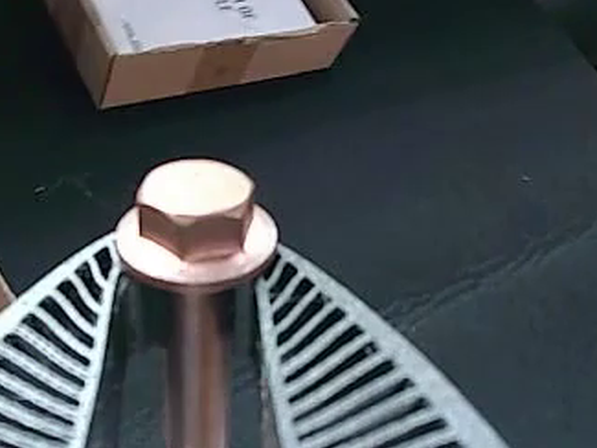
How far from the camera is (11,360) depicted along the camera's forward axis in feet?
0.326

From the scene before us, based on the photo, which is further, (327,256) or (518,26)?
(518,26)

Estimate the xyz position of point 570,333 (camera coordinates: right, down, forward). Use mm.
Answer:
(195, 77, 625)

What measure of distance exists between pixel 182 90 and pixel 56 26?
0.344 ft

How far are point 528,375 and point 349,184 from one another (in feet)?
0.580

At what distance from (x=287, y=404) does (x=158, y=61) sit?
19.30 inches

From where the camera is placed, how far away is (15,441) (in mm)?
89

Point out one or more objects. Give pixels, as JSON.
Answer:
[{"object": "copper bolt", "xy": [195, 346]}]

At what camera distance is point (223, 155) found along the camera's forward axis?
0.586 m

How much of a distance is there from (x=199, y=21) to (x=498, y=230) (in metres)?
0.280

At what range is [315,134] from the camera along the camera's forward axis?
24.92 inches

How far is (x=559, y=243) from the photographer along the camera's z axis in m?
0.679

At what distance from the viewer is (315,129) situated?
25.09 inches

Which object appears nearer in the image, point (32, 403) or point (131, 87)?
point (32, 403)

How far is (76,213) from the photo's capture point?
0.517 metres

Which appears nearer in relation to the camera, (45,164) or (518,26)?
(45,164)

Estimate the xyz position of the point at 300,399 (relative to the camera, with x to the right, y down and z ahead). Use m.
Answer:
(0.000, 0.020, 0.098)

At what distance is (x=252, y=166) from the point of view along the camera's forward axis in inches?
23.25
